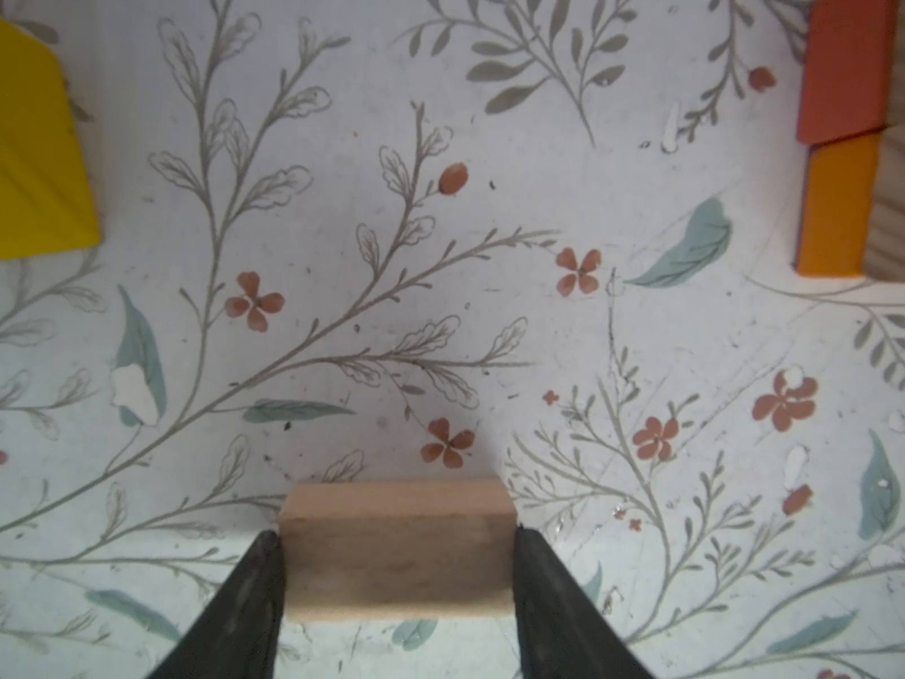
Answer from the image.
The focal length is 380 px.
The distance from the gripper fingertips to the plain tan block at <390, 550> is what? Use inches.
Roughly 0.1 in.
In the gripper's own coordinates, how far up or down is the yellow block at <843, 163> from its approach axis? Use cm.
In the gripper frame, the vertical correction needed to align with the yellow block at <843, 163> is 8.2 cm up.
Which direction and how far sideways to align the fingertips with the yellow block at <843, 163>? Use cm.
Roughly 10.1 cm to the right for the yellow block at <843, 163>.
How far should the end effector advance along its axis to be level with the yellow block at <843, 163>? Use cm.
Close to 3.0 cm.
